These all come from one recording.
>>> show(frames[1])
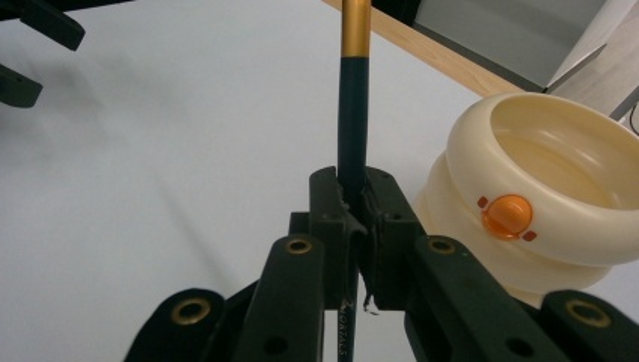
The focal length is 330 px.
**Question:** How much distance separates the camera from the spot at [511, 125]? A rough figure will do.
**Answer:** 0.19m

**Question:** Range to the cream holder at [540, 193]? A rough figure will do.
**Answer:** 0.14m

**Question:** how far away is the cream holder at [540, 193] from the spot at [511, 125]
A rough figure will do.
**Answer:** 0.07m

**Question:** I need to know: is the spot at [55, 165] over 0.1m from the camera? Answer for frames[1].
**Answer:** Yes

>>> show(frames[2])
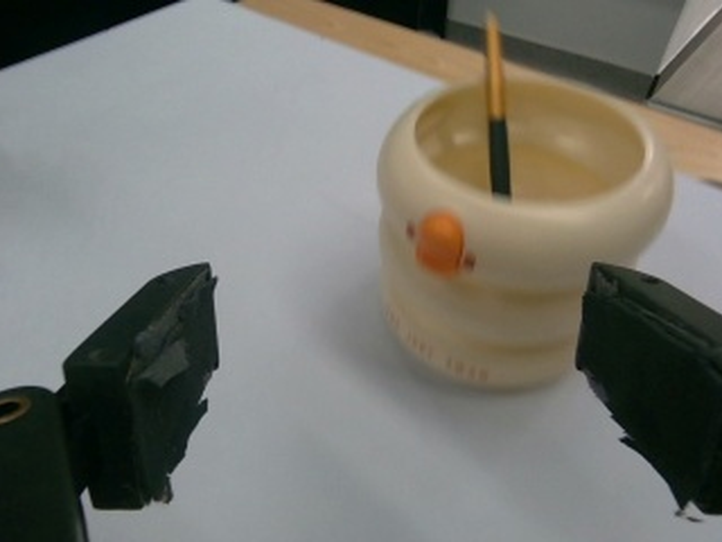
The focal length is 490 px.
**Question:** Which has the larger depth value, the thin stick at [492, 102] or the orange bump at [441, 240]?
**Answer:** The thin stick

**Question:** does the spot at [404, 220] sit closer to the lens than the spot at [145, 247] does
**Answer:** Yes

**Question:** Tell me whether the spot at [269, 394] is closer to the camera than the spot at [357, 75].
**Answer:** Yes

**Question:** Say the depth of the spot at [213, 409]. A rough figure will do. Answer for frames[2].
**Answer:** 0.22m

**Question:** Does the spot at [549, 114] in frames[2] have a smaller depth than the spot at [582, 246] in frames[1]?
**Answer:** No

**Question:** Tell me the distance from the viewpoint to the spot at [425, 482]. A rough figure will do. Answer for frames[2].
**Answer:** 0.19m

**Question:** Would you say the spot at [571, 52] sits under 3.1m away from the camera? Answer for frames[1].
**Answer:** Yes

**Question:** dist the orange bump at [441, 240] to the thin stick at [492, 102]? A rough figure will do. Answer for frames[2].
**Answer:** 0.08m

